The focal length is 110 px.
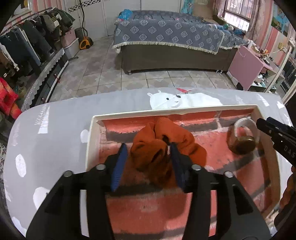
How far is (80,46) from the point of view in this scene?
1984 mm

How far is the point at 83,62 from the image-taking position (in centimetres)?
169.6

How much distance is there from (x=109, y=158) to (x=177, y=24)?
1.314 meters

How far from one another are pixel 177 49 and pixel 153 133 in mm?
1332

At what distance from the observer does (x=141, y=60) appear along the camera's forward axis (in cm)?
123.6

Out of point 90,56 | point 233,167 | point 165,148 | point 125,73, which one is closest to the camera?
point 165,148

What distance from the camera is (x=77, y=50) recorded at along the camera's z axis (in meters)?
1.955

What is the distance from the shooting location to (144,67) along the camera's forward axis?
1351mm

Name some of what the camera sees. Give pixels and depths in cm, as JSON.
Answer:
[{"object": "rust-orange knitted scrunchie", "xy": [161, 146], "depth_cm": 11.4}, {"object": "table", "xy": [55, 129], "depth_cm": 17.1}, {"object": "shallow white-rimmed tray", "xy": [90, 140], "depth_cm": 13.4}]

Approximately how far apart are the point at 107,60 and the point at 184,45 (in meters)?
1.247

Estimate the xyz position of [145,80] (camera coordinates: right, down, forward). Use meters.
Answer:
(-0.023, -0.458, 1.355)

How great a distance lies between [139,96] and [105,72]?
152.2cm

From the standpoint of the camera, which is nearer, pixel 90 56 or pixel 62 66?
pixel 62 66

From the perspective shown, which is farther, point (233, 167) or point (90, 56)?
point (90, 56)

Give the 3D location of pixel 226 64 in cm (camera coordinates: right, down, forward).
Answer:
(124.8, -83.5, 135.2)

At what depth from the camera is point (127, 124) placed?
17.2cm

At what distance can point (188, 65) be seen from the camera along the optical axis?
137.1 cm

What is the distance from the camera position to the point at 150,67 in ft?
4.462
